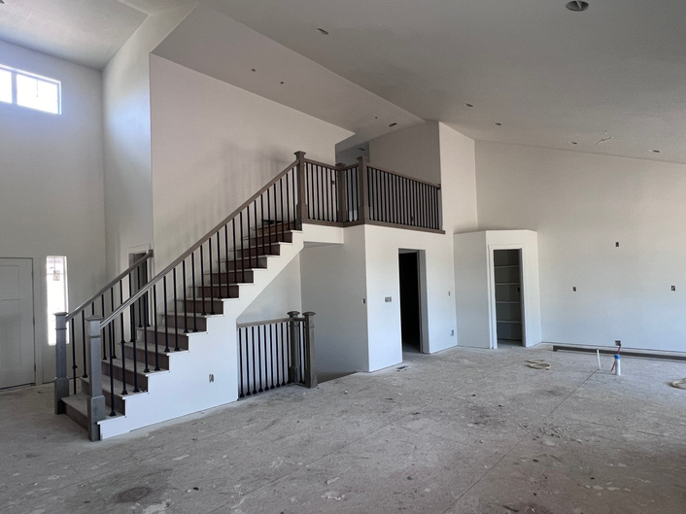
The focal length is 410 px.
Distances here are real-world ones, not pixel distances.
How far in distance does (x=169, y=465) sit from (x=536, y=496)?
9.26 feet

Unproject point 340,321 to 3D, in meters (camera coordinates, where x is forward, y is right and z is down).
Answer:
(7.06, -0.03, 1.12)

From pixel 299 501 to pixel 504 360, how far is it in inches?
205

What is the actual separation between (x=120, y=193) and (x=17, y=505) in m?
5.23

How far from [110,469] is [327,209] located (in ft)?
16.0

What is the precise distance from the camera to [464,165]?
9173 millimetres

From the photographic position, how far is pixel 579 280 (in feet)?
26.1

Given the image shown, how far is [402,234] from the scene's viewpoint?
24.4ft

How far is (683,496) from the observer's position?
103 inches

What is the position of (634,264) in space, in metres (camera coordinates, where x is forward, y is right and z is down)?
(7.39, 5.33, 0.16)

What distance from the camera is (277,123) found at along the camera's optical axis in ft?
25.8

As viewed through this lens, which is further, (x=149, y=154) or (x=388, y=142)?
(x=388, y=142)

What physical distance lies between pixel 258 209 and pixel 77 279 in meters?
3.38

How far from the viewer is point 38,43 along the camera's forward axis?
6.85 metres

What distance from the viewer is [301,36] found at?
5297 millimetres

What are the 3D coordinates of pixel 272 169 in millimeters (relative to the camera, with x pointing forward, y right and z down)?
(7744, -1287, -1602)

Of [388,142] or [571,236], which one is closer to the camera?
[571,236]

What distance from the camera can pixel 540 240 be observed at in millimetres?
8408

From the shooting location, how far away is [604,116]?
17.0 feet

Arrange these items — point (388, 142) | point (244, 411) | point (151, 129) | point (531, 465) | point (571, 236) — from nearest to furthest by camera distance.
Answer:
point (531, 465) → point (244, 411) → point (151, 129) → point (571, 236) → point (388, 142)

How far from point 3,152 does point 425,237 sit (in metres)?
7.13

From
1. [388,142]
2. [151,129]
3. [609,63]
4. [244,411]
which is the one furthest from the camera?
[388,142]
